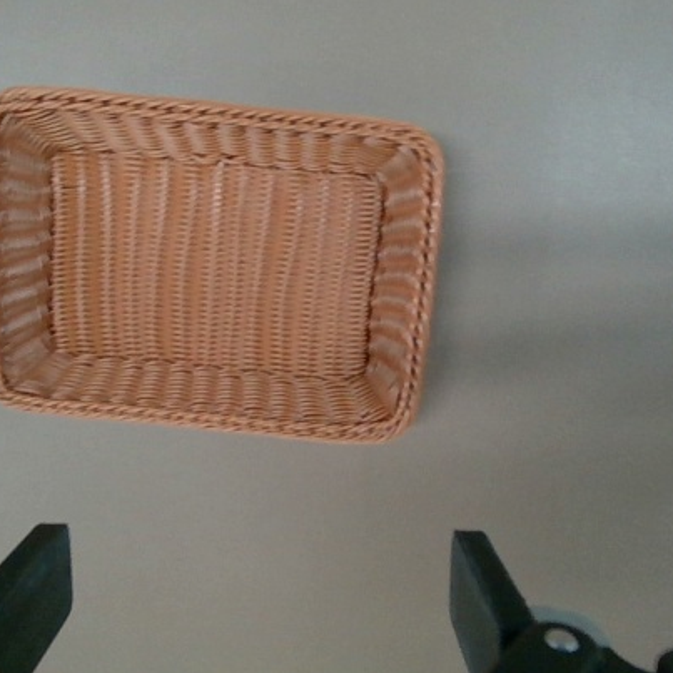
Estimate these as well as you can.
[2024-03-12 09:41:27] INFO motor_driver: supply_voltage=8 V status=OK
What's the approach-axis offset to the brown basket at (207,263) from the fingertips? Report lengths in millimeters. 390
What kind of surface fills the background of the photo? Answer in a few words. A plain, smooth grey surface
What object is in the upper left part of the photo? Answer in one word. Basket
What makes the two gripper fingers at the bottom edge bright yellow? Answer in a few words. They're black, not yellow.
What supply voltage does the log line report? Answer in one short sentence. The supply voltage is 8 V.
Exercise: find the lateral displacement from the fingertips to the brown basket at (207,263). Report lengths in millimeters. Positive means right. -70
